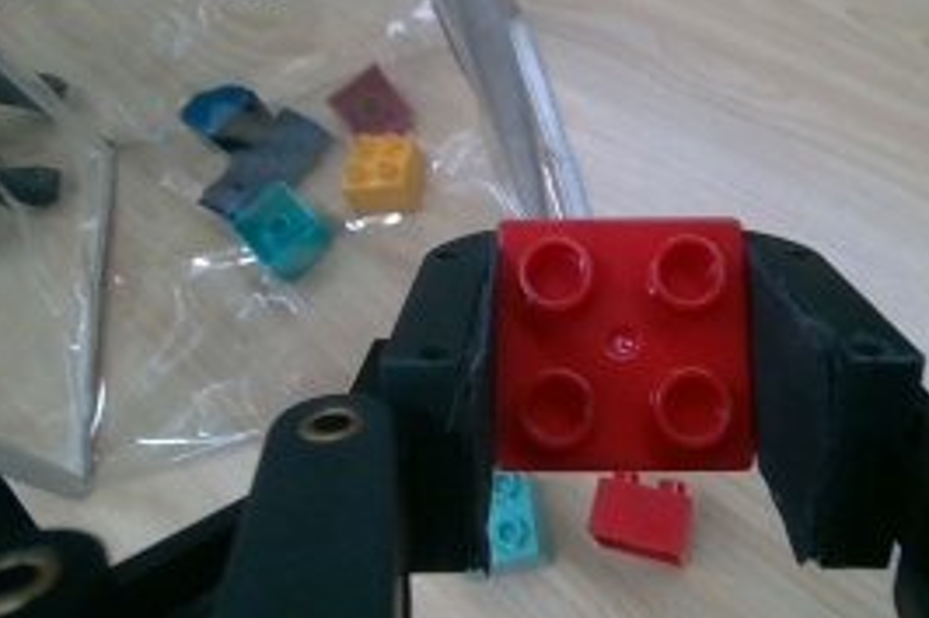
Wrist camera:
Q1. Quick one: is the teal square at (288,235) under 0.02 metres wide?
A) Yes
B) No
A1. B

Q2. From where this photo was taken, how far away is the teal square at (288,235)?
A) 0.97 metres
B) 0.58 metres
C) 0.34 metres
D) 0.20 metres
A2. C

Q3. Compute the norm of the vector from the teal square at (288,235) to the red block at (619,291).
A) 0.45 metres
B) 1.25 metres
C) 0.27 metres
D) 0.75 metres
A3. C

